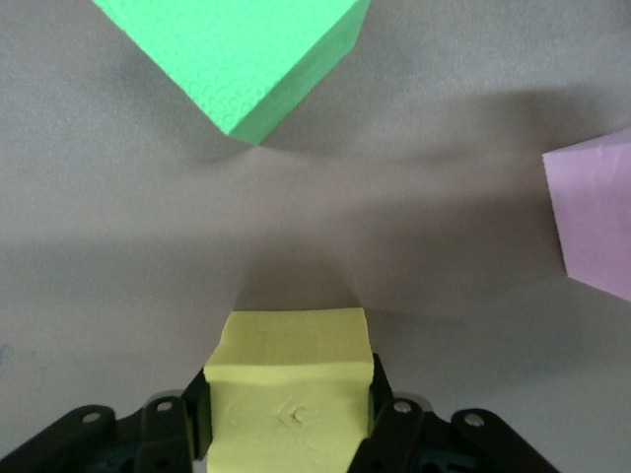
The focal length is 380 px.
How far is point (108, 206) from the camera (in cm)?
17.1
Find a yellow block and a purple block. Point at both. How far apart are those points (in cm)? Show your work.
Yellow block: pixel (288, 374), depth ~ 12.3 cm
Purple block: pixel (588, 172), depth ~ 14.1 cm
Gap in the image plane ~ 13.0 cm
Depth gap = 14.1 - 12.3 = 1.8 cm
Total distance = sqrt(gap in the image plane**2 + depth gap**2) = sqrt(13.0**2 + 1.8**2) = 13.1 cm
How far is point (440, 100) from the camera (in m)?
0.163
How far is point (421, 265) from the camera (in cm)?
17.7
